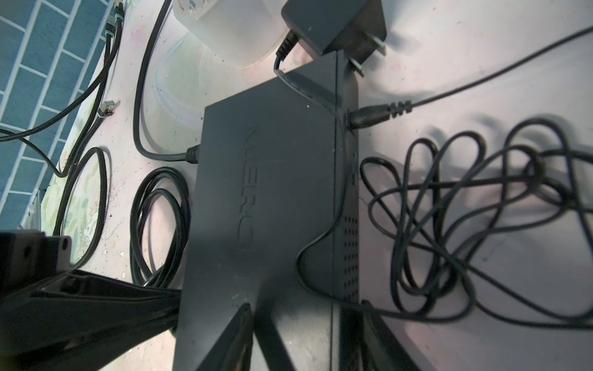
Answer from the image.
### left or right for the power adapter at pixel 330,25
Right, that's it.

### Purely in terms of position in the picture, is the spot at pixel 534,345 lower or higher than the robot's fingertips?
The spot at pixel 534,345 is lower in the picture.

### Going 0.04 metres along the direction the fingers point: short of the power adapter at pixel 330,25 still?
yes

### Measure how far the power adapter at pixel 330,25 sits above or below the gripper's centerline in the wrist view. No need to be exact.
Nudge it 0.11 metres up.

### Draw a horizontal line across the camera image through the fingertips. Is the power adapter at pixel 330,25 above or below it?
In the camera image, the power adapter at pixel 330,25 is above the fingertips.

